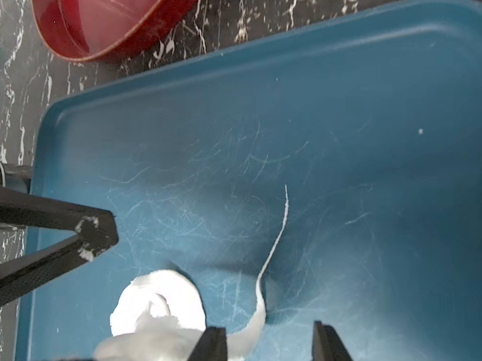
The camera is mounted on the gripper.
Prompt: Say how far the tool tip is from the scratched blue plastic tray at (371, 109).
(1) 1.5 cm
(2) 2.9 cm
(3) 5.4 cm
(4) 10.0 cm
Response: (4)

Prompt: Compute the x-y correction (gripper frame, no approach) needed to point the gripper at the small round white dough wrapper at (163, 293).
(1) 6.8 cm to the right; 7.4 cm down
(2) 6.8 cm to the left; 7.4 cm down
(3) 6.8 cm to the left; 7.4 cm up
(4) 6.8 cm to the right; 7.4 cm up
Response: (2)

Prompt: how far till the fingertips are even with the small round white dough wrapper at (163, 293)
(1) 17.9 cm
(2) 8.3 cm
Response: (2)

